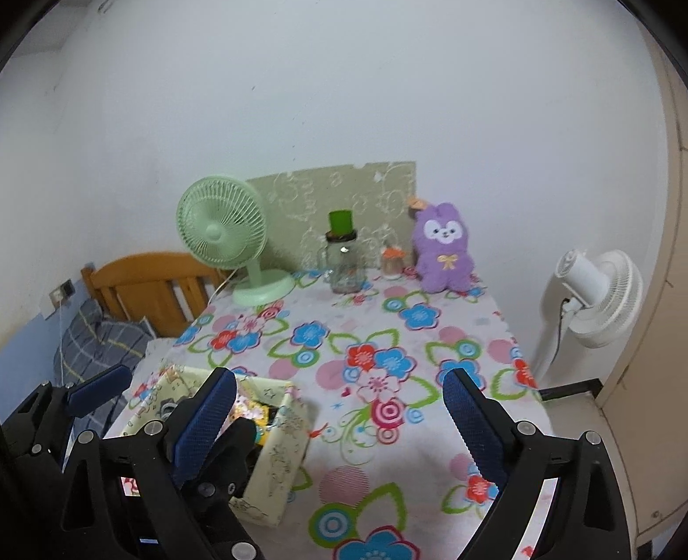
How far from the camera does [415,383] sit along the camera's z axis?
1.237 ft

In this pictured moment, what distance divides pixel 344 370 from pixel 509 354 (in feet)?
0.946

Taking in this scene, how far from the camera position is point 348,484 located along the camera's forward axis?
0.246 m

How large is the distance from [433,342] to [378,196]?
1.295 feet

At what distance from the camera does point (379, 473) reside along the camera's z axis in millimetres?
256

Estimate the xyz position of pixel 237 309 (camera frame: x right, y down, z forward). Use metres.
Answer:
(-0.266, 0.070, 0.638)

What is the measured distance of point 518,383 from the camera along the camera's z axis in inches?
13.20

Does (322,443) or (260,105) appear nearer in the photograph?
(322,443)

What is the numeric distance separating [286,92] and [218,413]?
717mm

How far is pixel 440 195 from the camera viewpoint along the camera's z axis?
2.110 ft

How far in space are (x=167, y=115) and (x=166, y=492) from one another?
0.940 m

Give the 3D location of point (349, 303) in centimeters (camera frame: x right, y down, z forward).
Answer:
(1.1, 5.3, 60.2)

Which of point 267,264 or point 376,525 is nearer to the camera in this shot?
point 376,525

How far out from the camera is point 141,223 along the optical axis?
30.49 inches

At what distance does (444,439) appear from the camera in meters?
0.283

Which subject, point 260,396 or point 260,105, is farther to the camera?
point 260,105

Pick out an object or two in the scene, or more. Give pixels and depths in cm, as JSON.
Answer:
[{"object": "pale fabric storage box", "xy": [279, 457], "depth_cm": 21.6}, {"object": "purple plush bunny", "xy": [444, 246], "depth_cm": 57.9}]

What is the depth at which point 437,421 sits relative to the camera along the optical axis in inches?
12.17
